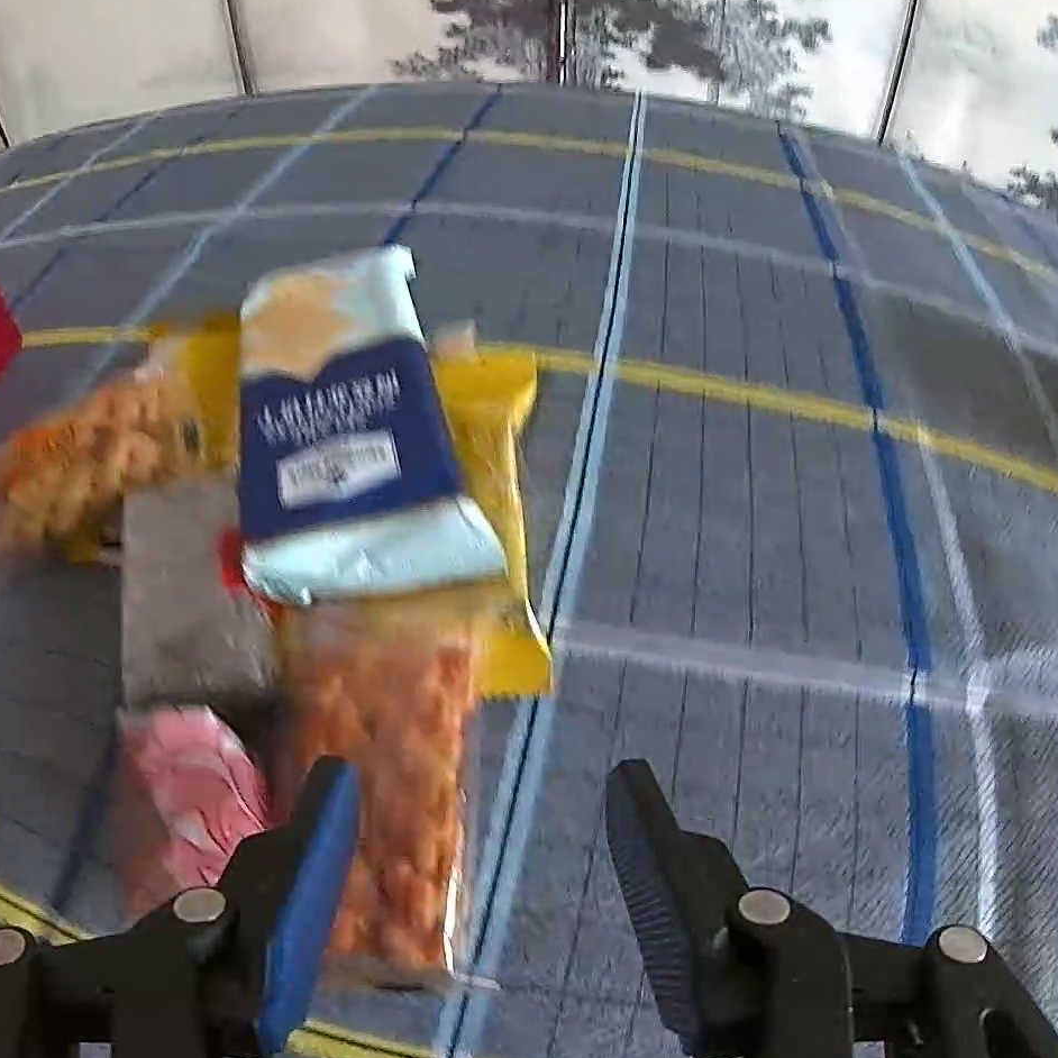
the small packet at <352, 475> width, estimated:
53 mm
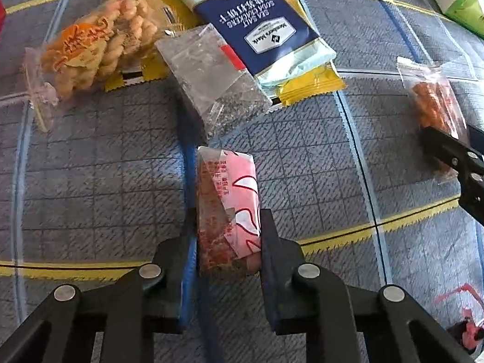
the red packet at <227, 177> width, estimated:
22 mm
